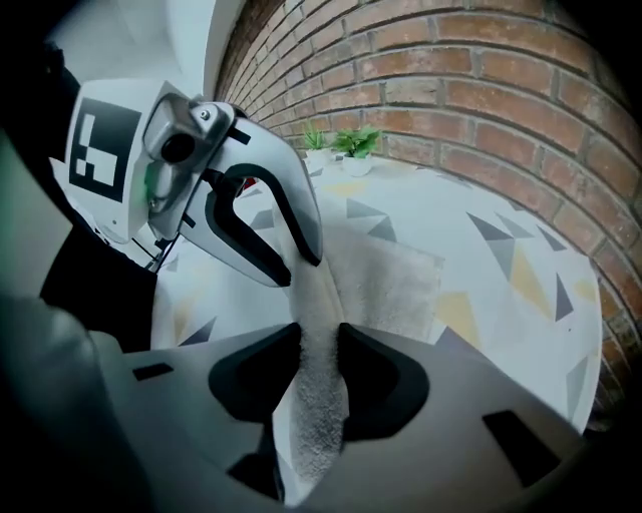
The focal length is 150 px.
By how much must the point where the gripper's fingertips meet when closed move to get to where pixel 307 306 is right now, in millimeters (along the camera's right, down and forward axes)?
(-5, -13, 6)

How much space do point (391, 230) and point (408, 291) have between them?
0.271 ft

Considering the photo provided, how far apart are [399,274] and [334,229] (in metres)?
0.10

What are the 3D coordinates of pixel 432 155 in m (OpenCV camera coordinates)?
(0.220, -0.196, 0.233)

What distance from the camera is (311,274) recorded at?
12.1 cm

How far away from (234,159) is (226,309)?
16.4 cm

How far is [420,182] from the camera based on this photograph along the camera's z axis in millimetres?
236

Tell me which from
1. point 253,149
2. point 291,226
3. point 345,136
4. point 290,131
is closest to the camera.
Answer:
point 253,149

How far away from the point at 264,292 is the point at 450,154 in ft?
1.26

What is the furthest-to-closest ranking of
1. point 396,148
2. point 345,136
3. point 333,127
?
point 333,127, point 396,148, point 345,136

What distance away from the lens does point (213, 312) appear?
0.16 m

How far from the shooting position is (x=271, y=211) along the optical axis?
0.927 feet

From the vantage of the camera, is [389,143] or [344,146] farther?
[389,143]

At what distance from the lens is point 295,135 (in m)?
0.53

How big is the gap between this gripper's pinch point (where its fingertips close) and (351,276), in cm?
5.8

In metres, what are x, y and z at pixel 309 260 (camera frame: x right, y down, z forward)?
(-0.010, 0.005, 0.117)

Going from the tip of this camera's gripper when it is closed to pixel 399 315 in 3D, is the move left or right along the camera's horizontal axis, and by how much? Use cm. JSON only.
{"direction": "right", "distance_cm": 7.3}

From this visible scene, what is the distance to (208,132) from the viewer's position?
0.190 ft

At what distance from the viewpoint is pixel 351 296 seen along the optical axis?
0.13m

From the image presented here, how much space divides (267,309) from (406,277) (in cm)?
14.8

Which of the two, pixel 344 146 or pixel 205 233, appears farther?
pixel 344 146

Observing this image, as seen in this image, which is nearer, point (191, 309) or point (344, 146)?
point (191, 309)

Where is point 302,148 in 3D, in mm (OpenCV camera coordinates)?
(-85, -436, 555)

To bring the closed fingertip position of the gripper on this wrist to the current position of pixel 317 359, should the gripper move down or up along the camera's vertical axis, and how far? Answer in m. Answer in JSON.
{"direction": "down", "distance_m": 0.023}

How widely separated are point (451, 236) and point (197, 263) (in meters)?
0.41

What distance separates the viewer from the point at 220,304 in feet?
0.55

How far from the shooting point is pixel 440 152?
0.22 meters
